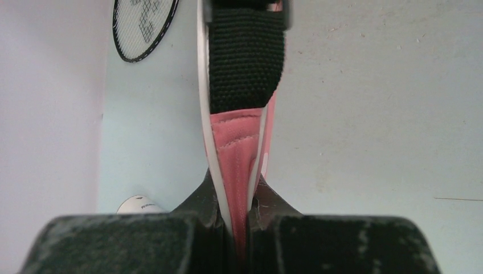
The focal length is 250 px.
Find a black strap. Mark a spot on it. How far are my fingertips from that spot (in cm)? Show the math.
Where the fingertips would meet: pixel (239, 166), depth ~ 14.9 cm
Black strap: pixel (245, 35), depth ~ 6.4 cm
Forward = object depth - fingertip depth = 6.4 - 14.9 = -8.5 cm
Right of the fingertips ~ 0.3 cm
Down from the fingertips ~ -4.4 cm
Total distance = sqrt(forward**2 + right**2 + down**2) = sqrt((-8.5)**2 + 0.3**2 + (-4.4)**2) = 9.6 cm
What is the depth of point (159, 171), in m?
0.439
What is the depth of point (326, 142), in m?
0.249
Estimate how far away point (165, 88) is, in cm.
41.8
